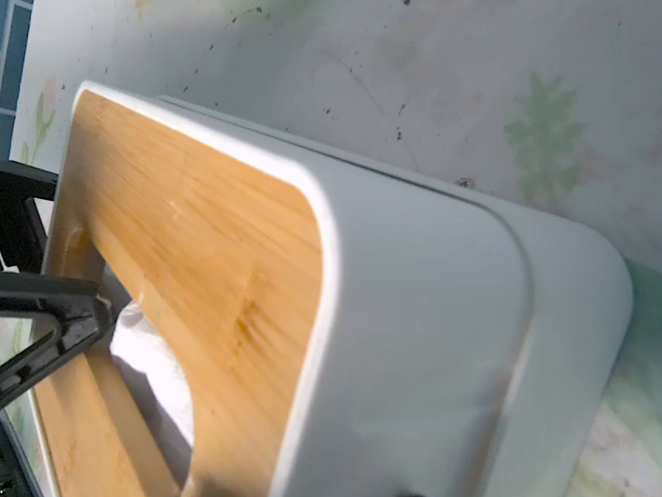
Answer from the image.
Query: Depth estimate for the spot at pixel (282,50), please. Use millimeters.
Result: Around 252 mm.
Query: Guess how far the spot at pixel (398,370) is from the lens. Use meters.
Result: 0.08 m or so.
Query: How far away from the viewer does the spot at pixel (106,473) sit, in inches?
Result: Close to 5 in.
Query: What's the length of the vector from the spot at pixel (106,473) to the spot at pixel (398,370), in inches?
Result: approx 4 in
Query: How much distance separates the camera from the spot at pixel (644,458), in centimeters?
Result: Its depth is about 15 cm.
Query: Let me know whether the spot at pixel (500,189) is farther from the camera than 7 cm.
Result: yes
